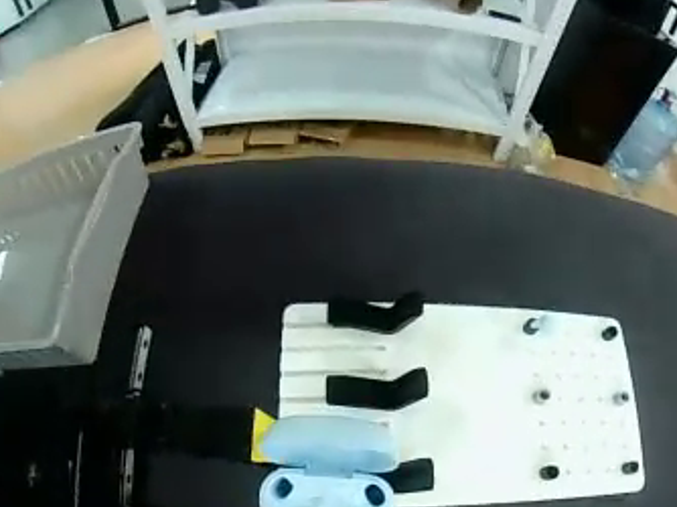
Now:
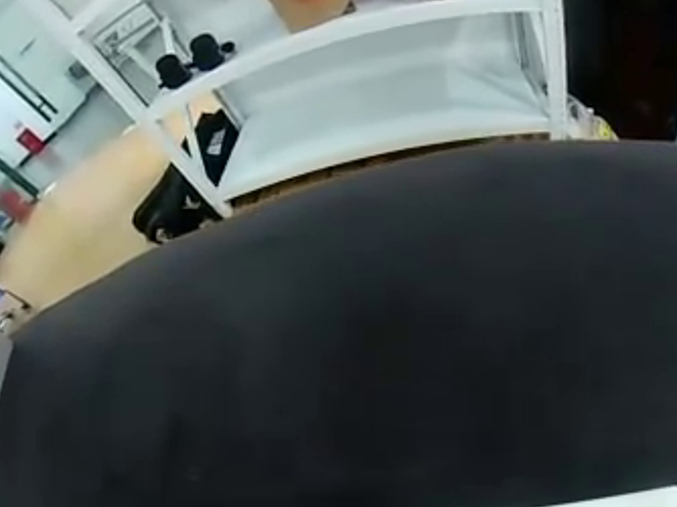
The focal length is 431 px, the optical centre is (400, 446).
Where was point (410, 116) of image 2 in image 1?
[388, 94]
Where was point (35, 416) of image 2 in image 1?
[222, 234]
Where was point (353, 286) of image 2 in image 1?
[492, 224]
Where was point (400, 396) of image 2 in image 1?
[518, 271]
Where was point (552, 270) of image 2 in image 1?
[569, 242]
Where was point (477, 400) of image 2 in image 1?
[545, 279]
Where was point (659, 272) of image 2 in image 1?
[608, 253]
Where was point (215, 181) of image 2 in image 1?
[197, 107]
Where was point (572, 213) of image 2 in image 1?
[577, 222]
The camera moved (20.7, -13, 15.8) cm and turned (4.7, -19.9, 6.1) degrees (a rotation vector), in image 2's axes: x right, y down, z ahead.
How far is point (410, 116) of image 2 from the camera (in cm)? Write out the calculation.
Match in image 1: (388, 94)
Lens distortion: too large to triangulate
Depth ~ 104.1 cm
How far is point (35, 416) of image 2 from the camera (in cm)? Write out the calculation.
Match in image 1: (222, 234)
Lens distortion: too large to triangulate
Depth ~ 22.4 cm
